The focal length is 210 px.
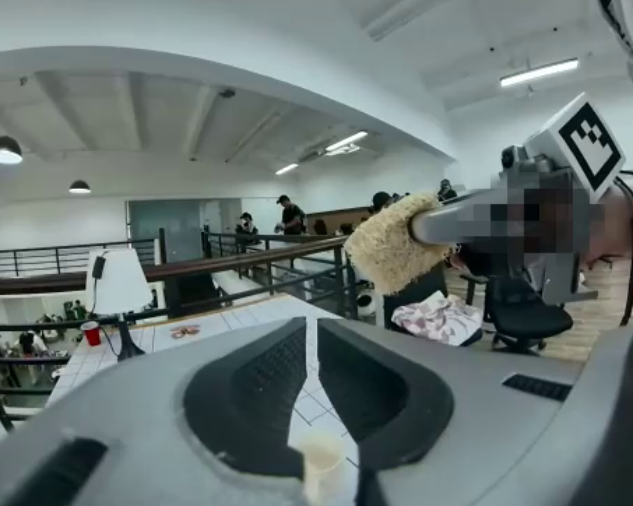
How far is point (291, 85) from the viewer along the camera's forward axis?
45.04 inches

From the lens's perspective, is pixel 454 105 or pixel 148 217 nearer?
pixel 454 105

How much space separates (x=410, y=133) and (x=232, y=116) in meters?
3.387

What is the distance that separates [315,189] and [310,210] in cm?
68.3

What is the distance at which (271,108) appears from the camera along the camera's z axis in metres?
3.362

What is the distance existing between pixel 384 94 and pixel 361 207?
3.467 m

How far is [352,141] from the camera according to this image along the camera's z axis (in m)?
4.042

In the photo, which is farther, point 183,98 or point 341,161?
point 341,161

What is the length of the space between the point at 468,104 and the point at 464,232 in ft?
15.546

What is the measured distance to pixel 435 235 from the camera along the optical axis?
0.498 ft

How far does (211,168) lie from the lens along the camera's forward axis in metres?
5.224

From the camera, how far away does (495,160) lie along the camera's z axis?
289.6 cm

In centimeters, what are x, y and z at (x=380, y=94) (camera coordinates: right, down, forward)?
(68.5, -162.1, 176.1)

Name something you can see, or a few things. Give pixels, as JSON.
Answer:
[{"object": "cup", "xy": [320, 464]}]

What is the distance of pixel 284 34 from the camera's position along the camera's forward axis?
1.035 meters

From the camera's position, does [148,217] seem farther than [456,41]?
Yes

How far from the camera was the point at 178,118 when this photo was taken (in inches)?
126.32

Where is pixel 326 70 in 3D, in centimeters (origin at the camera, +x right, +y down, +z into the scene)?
(8.4, -144.3, 130.5)
